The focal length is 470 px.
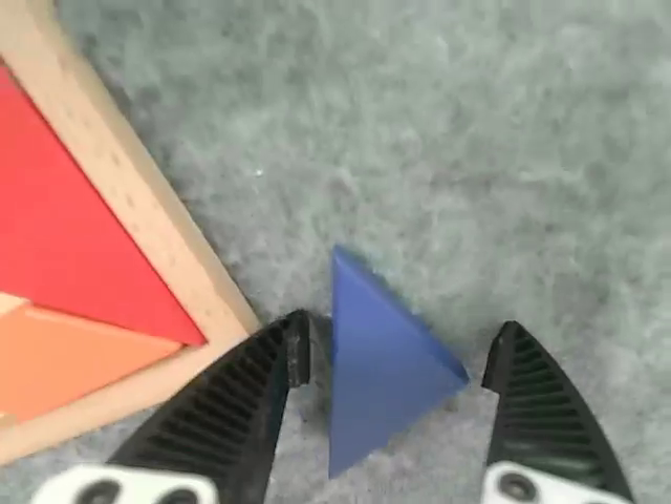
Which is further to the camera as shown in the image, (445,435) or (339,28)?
(445,435)

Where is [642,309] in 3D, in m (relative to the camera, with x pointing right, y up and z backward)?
(0.083, -0.017, -0.128)

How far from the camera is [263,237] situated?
0.378ft

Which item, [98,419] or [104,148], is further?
[98,419]

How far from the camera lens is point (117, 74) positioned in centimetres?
9.9

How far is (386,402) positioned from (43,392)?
9.1 centimetres

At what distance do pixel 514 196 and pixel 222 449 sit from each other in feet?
0.27

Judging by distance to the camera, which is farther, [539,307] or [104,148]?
[539,307]

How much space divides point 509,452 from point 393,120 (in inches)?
2.73

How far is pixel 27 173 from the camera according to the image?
0.10 metres

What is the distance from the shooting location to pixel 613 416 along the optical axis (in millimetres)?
144

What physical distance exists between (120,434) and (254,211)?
0.274ft

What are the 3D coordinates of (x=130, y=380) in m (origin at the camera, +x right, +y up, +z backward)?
(-0.053, -0.035, -0.127)

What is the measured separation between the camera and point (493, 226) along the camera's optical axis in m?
0.12

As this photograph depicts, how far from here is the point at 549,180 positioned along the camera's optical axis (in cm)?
11.2

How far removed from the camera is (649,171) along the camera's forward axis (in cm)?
11.2

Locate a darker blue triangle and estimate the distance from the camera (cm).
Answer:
[383, 362], 12.1 cm

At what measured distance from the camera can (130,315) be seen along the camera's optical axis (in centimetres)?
11.6
